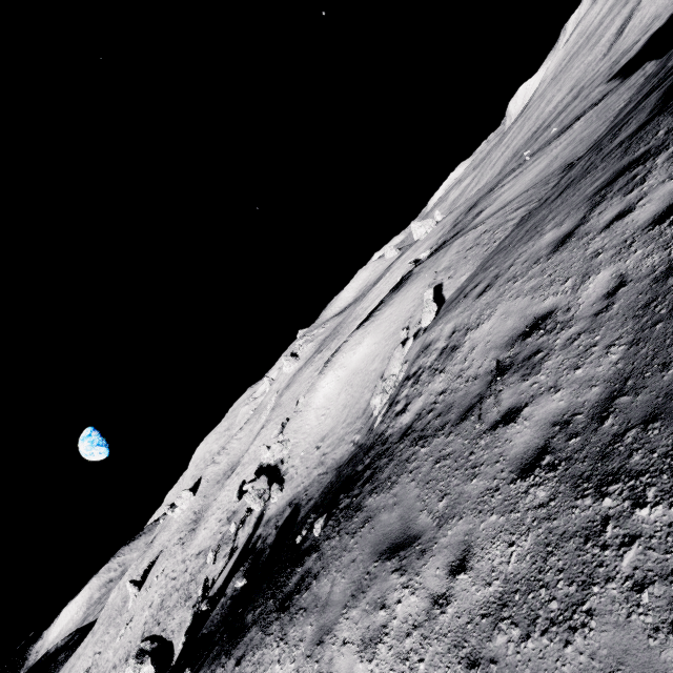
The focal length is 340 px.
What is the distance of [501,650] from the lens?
8.79 ft

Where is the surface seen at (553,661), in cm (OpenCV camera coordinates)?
(146, 219, 227)

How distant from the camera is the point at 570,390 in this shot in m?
3.99

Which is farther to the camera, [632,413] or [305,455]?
[305,455]

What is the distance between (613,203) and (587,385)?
447 centimetres

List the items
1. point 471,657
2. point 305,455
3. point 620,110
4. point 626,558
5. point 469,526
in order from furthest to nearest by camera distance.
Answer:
point 305,455
point 620,110
point 469,526
point 471,657
point 626,558

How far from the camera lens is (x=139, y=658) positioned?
11266 millimetres

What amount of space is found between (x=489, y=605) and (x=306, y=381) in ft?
126

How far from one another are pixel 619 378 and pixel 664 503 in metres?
1.58

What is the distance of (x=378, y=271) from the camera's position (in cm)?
6631

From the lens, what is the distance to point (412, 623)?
3627 mm

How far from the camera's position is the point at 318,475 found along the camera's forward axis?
1424 cm

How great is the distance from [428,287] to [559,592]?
13.4 meters

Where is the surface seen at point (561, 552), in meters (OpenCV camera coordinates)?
(1.81, 1.75, 2.72)

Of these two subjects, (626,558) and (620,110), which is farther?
(620,110)

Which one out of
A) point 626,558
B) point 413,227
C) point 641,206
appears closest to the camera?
point 626,558

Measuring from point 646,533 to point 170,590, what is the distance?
149 ft

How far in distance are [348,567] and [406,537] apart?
146cm

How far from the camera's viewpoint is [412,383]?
907cm

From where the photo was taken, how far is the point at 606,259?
204 inches

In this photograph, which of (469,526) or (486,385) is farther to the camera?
(486,385)

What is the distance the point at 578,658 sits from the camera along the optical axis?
2.14m

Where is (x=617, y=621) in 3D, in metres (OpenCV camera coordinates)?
(1.73, 1.75, 2.07)
